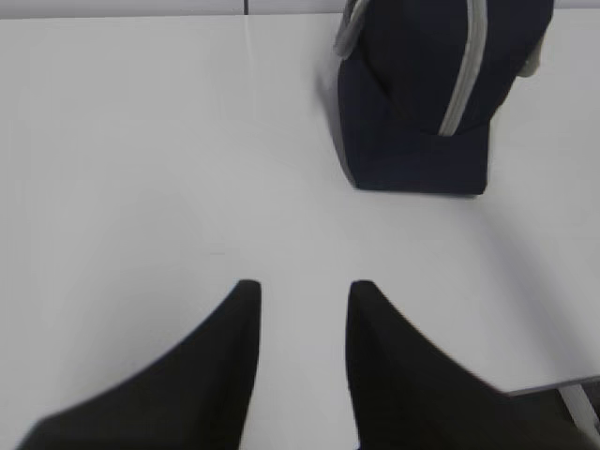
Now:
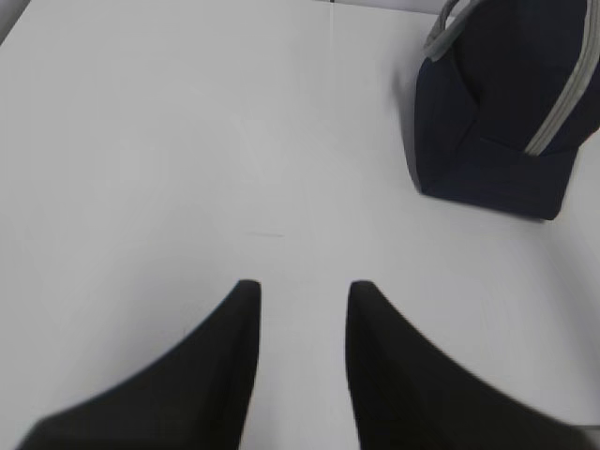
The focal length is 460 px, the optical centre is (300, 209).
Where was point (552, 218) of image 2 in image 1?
[482, 193]
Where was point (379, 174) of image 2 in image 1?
[312, 177]
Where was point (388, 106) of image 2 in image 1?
[313, 109]
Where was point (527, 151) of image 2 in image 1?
[441, 133]
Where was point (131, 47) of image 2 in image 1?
[45, 89]
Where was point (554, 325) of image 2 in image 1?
[497, 295]
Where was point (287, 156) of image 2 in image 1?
[218, 173]
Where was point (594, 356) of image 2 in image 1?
[539, 318]
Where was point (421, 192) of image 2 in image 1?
[356, 187]
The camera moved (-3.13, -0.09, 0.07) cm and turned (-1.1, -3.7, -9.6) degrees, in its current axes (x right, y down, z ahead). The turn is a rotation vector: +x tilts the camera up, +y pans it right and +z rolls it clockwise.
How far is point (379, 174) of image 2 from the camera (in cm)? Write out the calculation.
Match in image 1: (312, 177)
Lens distortion: small
Corrected for the turn = (312, 177) rotated by (1.1, 3.7, 9.6) degrees = (348, 173)
Shift in x = 348 - 379 = -31 px
Pixels from centre = 348 - 300 = 48 px
Depth = (focal length · move right - pixels from centre · move ahead) / shift = (460 · (-3.13) - 48 · 0.07) / (-31) = (-1439.8 - 3.36) / (-31) = -1443.16 / (-31) = 46.6 cm
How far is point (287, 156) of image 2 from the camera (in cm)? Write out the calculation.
Match in image 1: (218, 173)
Lens distortion: small
Corrected for the turn = (218, 173) rotated by (1.1, 3.7, 9.6) degrees = (256, 154)
Shift in x = 256 - 287 = -31 px
Pixels from centre = 256 - 300 = -44 px
Depth = (focal length · move right - pixels from centre · move ahead) / shift = (460 · (-3.13) - (-44) · 0.07) / (-31) = (-1439.8 - (-3.08)) / (-31) = -1436.72 / (-31) = 46.3 cm
